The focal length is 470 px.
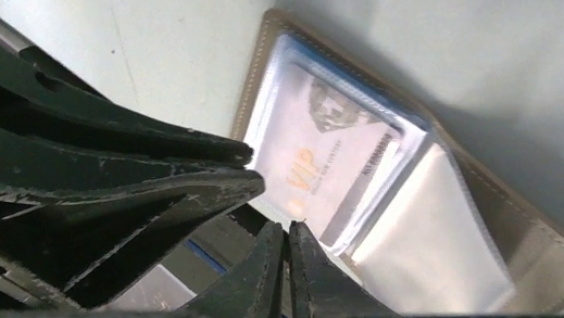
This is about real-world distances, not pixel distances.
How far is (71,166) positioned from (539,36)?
0.462 feet

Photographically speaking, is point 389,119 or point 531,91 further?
point 389,119

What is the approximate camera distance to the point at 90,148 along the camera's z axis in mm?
148

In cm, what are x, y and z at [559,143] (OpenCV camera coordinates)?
(9.1, -0.5, 15.2)

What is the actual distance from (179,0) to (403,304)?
0.18 meters

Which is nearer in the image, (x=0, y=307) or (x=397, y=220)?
(x=0, y=307)

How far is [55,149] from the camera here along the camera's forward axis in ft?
0.41

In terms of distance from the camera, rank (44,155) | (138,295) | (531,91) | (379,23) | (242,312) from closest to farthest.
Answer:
(242,312) < (44,155) < (531,91) < (379,23) < (138,295)

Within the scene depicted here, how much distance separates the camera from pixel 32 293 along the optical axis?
13.8 cm

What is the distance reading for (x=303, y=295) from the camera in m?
0.09

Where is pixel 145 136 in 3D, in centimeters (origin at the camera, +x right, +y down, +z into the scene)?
(-4.6, -0.8, 15.7)

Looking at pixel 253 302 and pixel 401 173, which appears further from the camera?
pixel 401 173

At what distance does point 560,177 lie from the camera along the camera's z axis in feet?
0.51

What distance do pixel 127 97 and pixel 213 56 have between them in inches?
3.74

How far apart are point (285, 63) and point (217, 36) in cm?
4.4

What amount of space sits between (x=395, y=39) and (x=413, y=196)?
6.3 cm

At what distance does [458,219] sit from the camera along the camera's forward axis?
175 millimetres

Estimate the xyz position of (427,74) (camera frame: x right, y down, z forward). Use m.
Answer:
(0.053, -0.030, 0.169)

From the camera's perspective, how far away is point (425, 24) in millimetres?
161

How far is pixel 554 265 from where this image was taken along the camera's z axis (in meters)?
0.17

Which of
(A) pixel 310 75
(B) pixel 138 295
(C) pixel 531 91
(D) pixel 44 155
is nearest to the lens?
(D) pixel 44 155

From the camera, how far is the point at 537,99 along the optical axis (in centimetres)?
14.9
